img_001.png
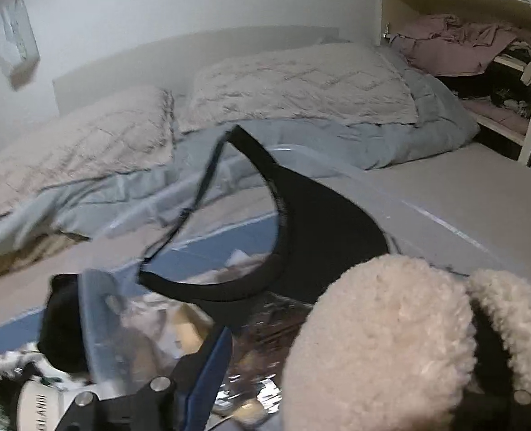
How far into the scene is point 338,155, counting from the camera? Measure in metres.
0.693
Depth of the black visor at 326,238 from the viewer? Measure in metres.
0.271
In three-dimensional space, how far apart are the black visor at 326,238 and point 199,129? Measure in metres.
0.502
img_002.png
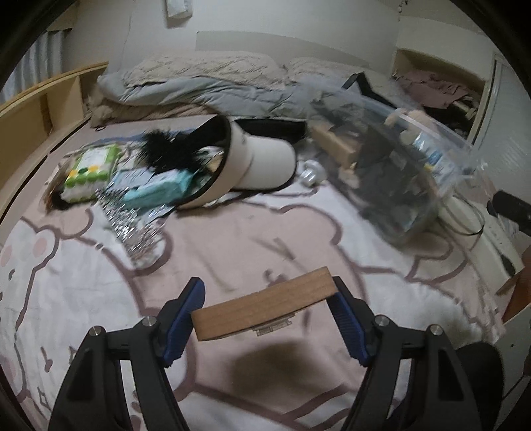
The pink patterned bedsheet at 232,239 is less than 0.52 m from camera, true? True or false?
true
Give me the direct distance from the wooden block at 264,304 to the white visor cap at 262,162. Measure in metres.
0.284
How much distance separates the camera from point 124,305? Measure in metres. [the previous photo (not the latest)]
0.233
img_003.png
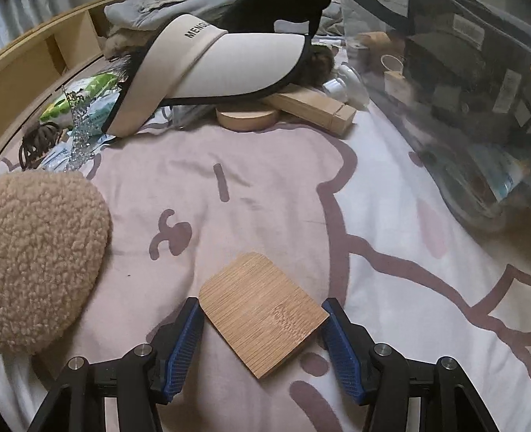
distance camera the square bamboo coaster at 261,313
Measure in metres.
0.101
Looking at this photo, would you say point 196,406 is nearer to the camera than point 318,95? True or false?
true
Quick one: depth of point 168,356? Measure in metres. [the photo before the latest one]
0.061
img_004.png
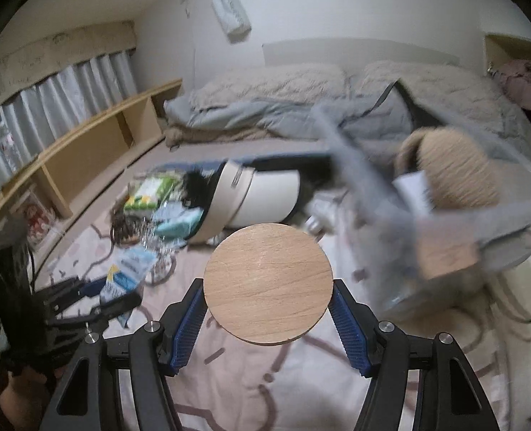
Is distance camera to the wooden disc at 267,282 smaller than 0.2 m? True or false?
true
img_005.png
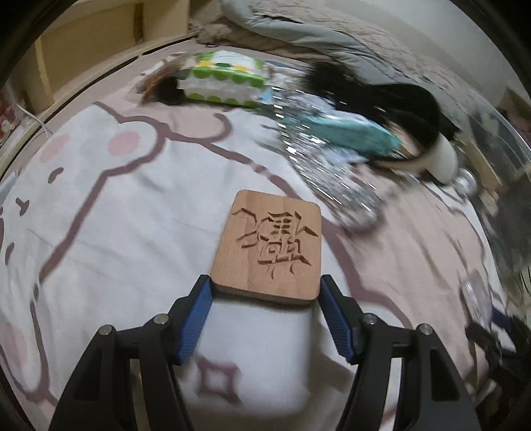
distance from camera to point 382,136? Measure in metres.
0.195
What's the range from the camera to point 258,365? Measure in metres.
0.096
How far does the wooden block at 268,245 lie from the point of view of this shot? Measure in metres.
0.121
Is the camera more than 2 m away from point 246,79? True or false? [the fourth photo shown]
false
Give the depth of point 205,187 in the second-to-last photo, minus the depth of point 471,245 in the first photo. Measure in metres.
0.333
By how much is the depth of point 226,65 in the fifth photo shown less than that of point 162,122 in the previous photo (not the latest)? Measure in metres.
0.932
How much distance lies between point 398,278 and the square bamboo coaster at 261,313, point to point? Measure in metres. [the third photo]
0.081
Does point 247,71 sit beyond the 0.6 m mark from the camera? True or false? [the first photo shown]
true
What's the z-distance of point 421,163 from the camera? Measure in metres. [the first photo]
0.691
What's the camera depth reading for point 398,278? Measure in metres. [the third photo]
0.120
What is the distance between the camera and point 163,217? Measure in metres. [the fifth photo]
0.140
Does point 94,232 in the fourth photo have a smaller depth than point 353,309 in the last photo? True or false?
false
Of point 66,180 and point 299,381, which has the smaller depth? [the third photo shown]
point 299,381
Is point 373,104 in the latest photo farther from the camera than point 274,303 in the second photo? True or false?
true
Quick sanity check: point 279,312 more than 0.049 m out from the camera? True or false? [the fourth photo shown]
true
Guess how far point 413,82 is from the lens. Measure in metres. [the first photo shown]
0.751
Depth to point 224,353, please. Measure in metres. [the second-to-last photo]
0.244
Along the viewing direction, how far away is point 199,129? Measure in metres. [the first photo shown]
0.652
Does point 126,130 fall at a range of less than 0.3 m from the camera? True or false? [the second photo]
false
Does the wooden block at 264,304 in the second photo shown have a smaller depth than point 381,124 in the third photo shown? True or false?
true
